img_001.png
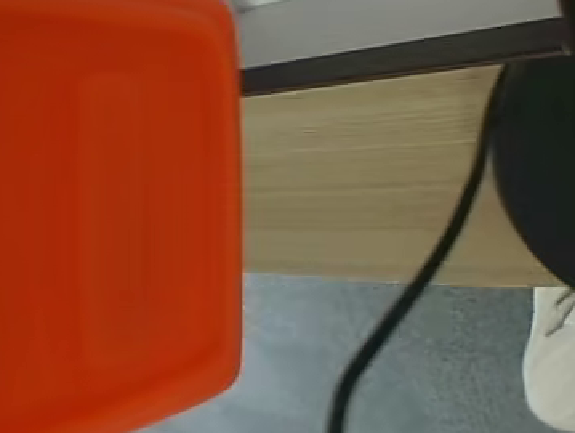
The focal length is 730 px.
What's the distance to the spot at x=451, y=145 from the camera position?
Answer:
approximately 0.29 m
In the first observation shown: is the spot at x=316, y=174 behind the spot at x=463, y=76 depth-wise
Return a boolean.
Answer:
true
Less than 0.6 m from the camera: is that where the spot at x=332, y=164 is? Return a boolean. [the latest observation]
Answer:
true
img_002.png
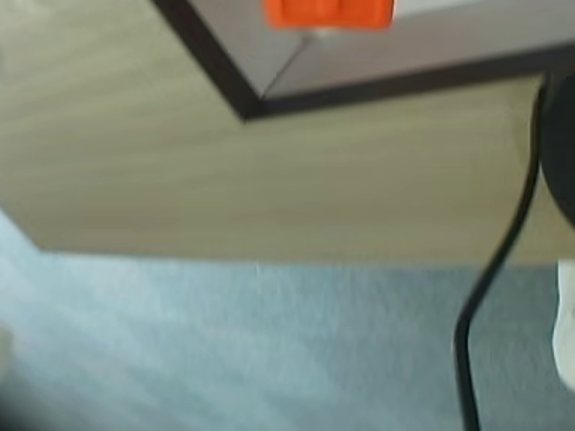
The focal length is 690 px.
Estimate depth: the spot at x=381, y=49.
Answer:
approximately 0.26 m
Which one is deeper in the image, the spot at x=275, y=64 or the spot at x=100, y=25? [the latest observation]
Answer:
the spot at x=100, y=25
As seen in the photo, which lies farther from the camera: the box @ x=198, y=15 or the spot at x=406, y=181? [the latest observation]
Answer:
the spot at x=406, y=181
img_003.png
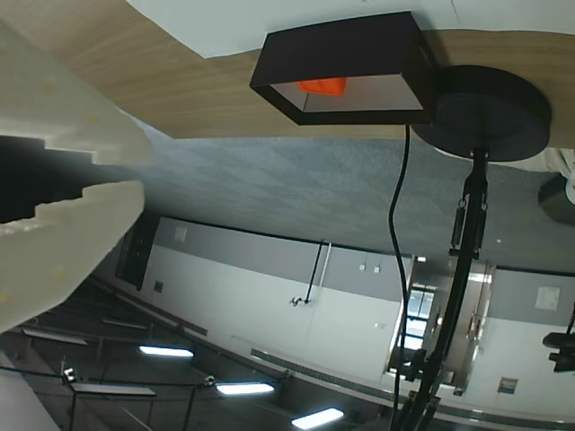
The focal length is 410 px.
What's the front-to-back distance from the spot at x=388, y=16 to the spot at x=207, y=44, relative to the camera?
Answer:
approximately 0.14 m
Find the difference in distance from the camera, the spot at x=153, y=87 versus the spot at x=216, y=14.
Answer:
approximately 0.22 m
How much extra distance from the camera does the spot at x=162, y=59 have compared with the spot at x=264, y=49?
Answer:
approximately 0.12 m
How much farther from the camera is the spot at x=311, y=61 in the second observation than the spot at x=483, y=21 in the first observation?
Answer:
0.08 m
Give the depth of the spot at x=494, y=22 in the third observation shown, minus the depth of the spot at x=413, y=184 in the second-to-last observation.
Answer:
-0.08 m
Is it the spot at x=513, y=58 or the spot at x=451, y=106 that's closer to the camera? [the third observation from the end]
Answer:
the spot at x=513, y=58
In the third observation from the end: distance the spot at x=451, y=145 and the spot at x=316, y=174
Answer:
approximately 0.07 m
